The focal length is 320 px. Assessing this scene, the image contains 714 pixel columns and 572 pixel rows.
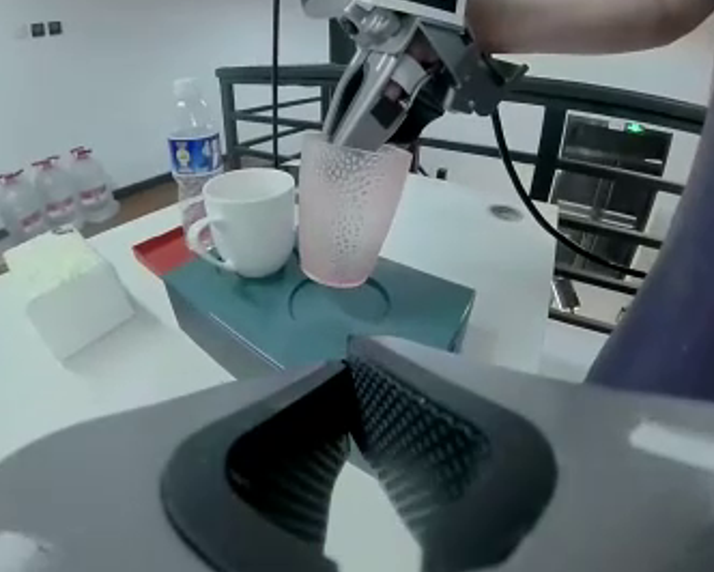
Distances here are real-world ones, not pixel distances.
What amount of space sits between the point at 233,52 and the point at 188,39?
1.516ft

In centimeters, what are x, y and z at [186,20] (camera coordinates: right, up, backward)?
(-135.8, 199.4, -175.4)

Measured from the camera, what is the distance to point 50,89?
4.285ft

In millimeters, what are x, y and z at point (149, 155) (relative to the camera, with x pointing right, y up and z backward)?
(-1655, 945, -2127)

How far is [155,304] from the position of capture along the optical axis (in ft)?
1.124

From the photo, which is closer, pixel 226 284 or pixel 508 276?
pixel 226 284

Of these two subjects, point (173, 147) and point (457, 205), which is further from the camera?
point (457, 205)

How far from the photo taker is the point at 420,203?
22.71 inches

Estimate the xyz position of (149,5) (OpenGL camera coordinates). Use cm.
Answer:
(-153.2, 192.9, -148.2)

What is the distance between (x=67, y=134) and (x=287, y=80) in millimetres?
1758

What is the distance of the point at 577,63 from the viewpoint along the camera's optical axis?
9.230 ft

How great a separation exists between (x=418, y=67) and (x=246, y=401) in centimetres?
21.3

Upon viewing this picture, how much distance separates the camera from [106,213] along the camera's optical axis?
75.62 inches

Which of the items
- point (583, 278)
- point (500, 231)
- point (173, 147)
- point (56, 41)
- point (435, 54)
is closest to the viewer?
point (435, 54)

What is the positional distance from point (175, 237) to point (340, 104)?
0.340 meters

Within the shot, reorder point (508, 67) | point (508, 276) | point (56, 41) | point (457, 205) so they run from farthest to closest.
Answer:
point (56, 41)
point (457, 205)
point (508, 276)
point (508, 67)

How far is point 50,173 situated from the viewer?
151.4 centimetres

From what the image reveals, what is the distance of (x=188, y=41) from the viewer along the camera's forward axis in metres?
1.871

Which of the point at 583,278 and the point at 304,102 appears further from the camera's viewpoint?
the point at 304,102

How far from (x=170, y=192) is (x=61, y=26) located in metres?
1.470

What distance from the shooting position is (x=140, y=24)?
1523 mm

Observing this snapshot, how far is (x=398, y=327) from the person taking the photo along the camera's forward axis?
0.248m

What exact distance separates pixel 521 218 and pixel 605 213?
3669mm
